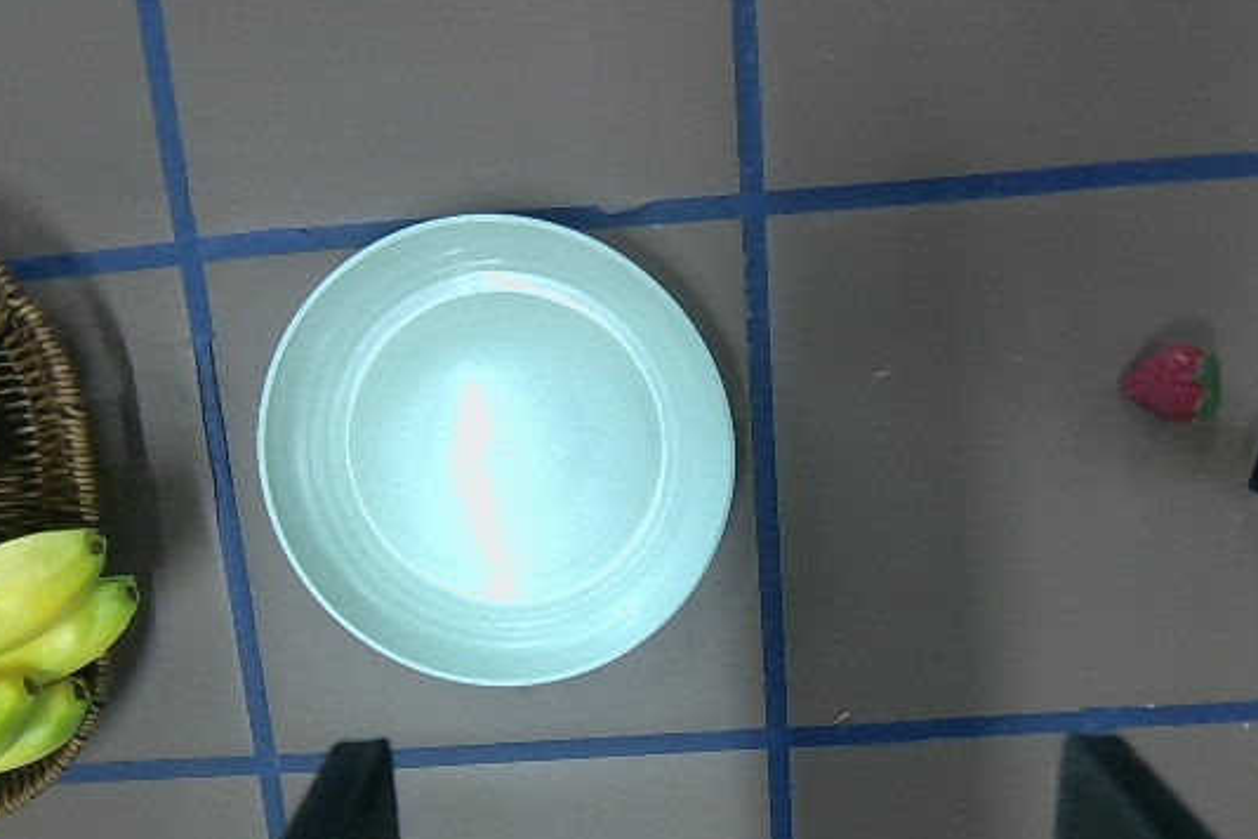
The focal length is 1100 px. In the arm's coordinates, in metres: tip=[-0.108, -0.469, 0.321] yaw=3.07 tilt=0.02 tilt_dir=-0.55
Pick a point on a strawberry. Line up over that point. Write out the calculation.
Strawberry: pixel (1174, 380)
Spot straight below the gripper: (704, 443)
Error right in the picture ≈ 0.186 m
Error up in the picture ≈ 0.023 m
Picture right, in the arm's axes = (cos(yaw), sin(yaw)) = (cos(3.07), sin(3.07)) = (-0.997, 0.072)
Picture up, in the arm's axes = (-sin(yaw), cos(yaw)) = (-0.072, -0.997)
Move = error right × picture right + error up × picture up = 0.186 × (-0.997, 0.072) + 0.023 × (-0.072, -0.997) = (-0.187, -0.010) m
New position = tip + move = (-0.108, -0.469) + (-0.187, -0.010) = (-0.295, -0.479) m
Length of the move = √((-0.187)² + (-0.010)²) = 0.187 m
Already lined up (within 0.02 m)? 0.187 ≥ 0.02, so no
